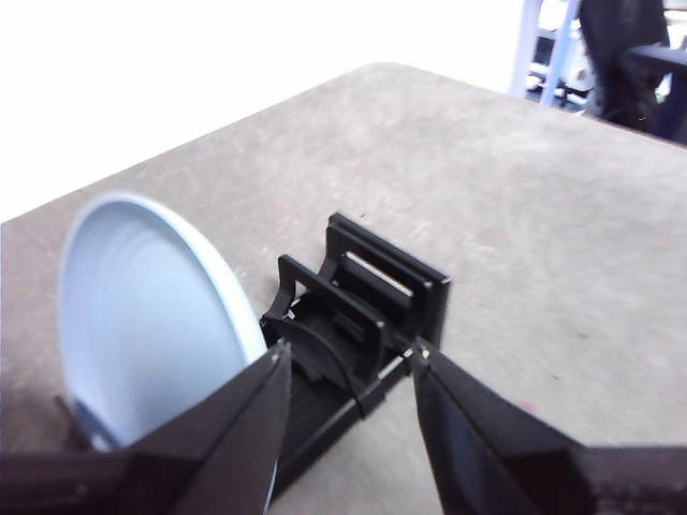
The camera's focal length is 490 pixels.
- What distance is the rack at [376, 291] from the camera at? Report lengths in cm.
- About 38.3 centimetres from the camera.
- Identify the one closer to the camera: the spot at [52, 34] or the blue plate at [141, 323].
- Pretty sure it's the blue plate at [141, 323].
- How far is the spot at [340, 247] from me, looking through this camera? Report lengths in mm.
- Close to 392 millimetres.
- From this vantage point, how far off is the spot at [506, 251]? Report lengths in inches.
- Looks like 18.6 inches.
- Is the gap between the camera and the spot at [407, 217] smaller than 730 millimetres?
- yes
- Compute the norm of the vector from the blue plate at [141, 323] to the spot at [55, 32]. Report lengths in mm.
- 364 millimetres
